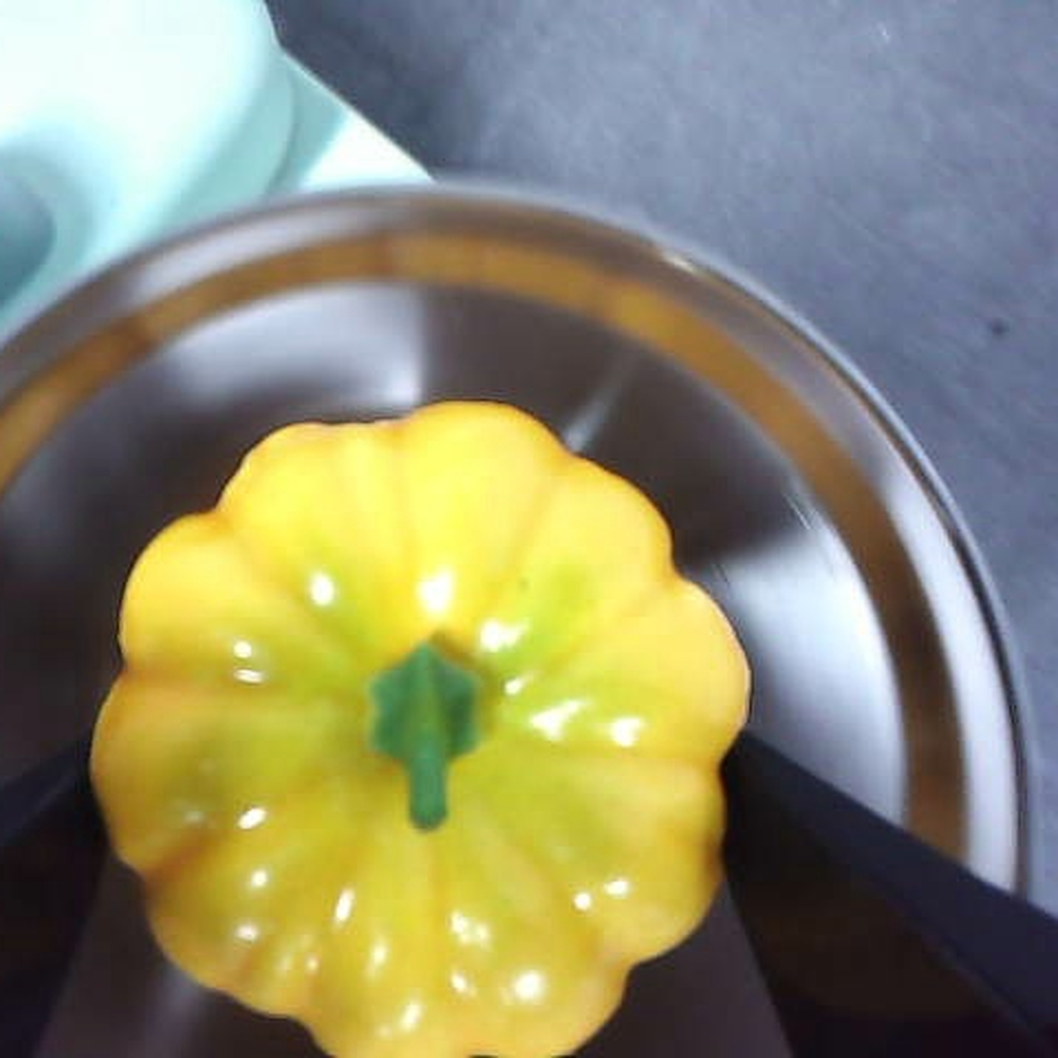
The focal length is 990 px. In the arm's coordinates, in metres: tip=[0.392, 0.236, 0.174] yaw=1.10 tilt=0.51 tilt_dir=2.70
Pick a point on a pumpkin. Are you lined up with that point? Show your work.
Pumpkin: pixel (415, 726)
Spot straight below the gripper: (417, 764)
Error right in the image: about 0.000 m
Error up in the image: about 0.005 m
Image right, in the arm's axes = (cos(yaw), sin(yaw)) = (cos(1.10), sin(1.10)) = (0.454, 0.891)
Image up, in the arm's axes = (-sin(yaw), cos(yaw)) = (-0.891, 0.454)
Move = error right * image right + error up * image up = 0.000 * (0.454, 0.891) + 0.005 * (-0.891, 0.454) = (-0.004, 0.002) m
Target = tip + move = (0.392, 0.236) + (-0.004, 0.002) = (0.388, 0.238) m
Distance to move = sqrt((-0.004)^2 + 0.002^2) = 0.004 m
Lined up (within 0.02 m)? 0.004 < 0.02, so yes
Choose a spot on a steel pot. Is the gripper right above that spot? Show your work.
Steel pot: pixel (922, 576)
Spot straight below the gripper: (417, 764)
Error right in the image: about 0.060 m
Error up in the image: about 0.024 m
Image right, in the arm's axes = (cos(yaw), sin(yaw)) = (cos(1.10), sin(1.10)) = (0.454, 0.891)
Image up, in the arm's axes = (-sin(yaw), cos(yaw)) = (-0.891, 0.454)
Move = error right * image right + error up * image up = 0.060 * (0.454, 0.891) + 0.024 * (-0.891, 0.454) = (0.006, 0.064) m
Target = tip + move = (0.392, 0.236) + (0.006, 0.064) = (0.398, 0.300) m
Distance to move = sqrt(0.006^2 + 0.064^2) = 0.064 m
Lined up (within 0.02 m)? 0.064 >= 0.02, so no
